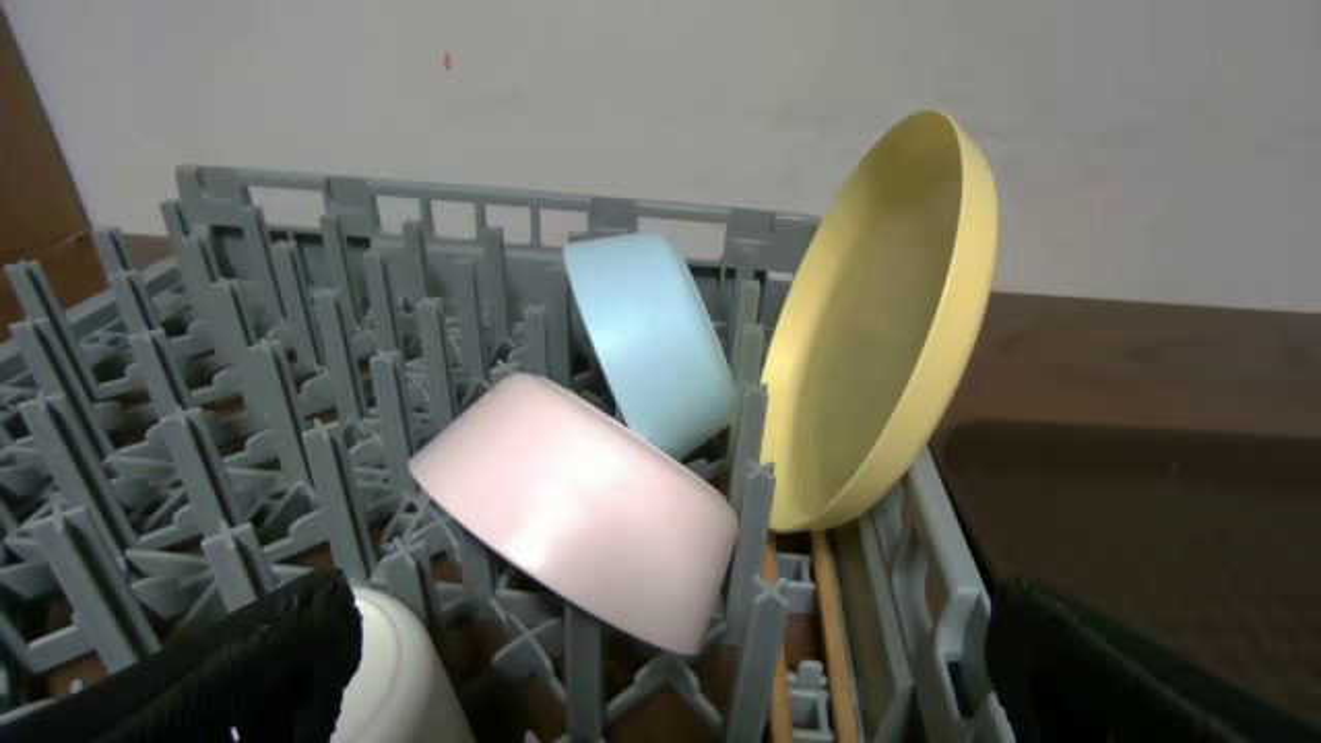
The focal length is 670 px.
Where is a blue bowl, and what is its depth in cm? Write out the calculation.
Position in the image: (651, 339)
Opposite edges: (611, 237), (698, 447)
Span in pixels = sqrt((698 - 611)^2 + (447 - 237)^2) = 227 px
True span ≈ 10.1 cm
Distance = focal length * true span / span in pixels = 670 * 10.1 / 227 = 29.8 cm
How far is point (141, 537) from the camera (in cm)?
29.2
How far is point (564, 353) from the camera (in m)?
0.415
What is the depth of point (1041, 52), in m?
0.511
